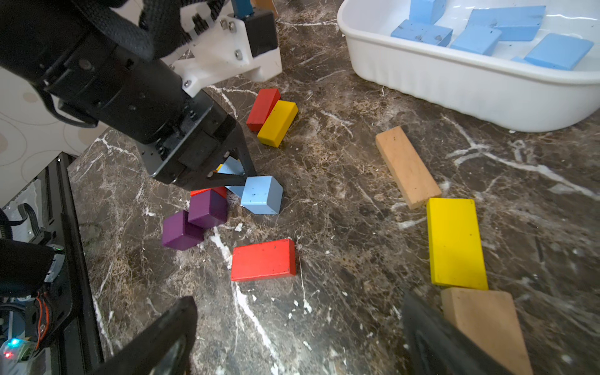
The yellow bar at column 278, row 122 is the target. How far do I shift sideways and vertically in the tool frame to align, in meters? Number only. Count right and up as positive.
[-0.028, 0.036]
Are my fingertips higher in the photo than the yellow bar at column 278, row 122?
no
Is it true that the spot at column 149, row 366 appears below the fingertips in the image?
yes
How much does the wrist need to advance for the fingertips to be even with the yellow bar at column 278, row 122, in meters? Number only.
0.208
